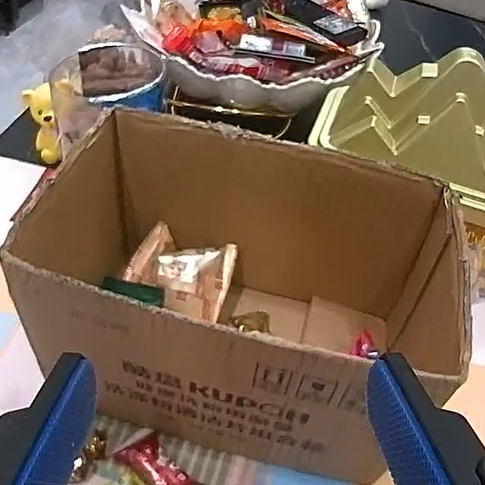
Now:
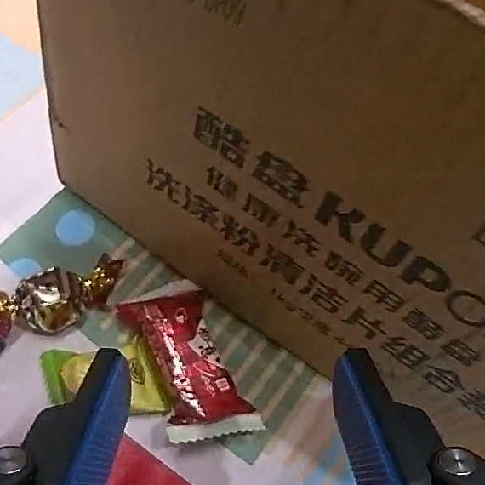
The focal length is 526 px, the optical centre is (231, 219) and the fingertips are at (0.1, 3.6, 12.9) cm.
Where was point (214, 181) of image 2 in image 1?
[140, 385]
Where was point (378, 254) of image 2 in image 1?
[222, 399]
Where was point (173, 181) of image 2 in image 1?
[120, 388]
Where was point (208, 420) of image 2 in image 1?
out of view
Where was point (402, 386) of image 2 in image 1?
[271, 449]
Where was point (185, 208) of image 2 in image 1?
[131, 397]
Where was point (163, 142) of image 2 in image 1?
[110, 374]
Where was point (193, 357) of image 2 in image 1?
[161, 468]
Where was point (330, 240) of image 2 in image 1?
[200, 398]
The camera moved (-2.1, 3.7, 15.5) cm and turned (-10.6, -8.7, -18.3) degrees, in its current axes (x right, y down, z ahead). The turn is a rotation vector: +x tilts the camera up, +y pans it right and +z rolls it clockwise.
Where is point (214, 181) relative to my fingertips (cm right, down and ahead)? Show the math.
Match in image 1: (140, 385)
Lens distortion: too large to triangulate
Estimated depth ≈ 14.6 cm
Right of the camera = (x - centre x) · depth / focal length = (214 - 231) · 14.6 / 526 = -0.5 cm
Down from the camera = (y - centre y) · depth / focal length = (181 - 219) · 14.6 / 526 = -1.1 cm
From the fingertips = (right, down, depth) - fingertips = (-0.5, -1.1, 14.6) - (0.1, 3.6, 12.9) = (-0.6, -4.7, 1.7) cm
Would closing now pinch that exact spot? no
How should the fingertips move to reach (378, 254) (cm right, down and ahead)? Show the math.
Match in image 1: (222, 399)
Lens distortion: small
Without the rotation = (222, 399) rotated by (10.6, 8.7, 18.3) degrees = (261, 298)
Shift in x = 261 - 378 = -117 px
Pixels from centre = 261 - 231 = 30 px
Depth = (focal length · move right - pixels from centre · move ahead) / shift = (526 · (-2.1) - 30 · 15.5) / (-117) = (-1104.6 - 465) / (-117) = -1569.6 / (-117) = 13.4 cm
Right of the camera = (x - centre x) · depth / focal length = (378 - 231) · 13.4 / 526 = 3.7 cm
Down from the camera = (y - centre y) · depth / focal length = (254 - 219) · 13.4 / 526 = 0.9 cm
From the fingertips = (right, down, depth) - fingertips = (3.7, 0.9, 13.4) - (0.1, 3.6, 12.9) = (3.6, -2.7, 0.5) cm
Would closing now pinch that exact spot? no
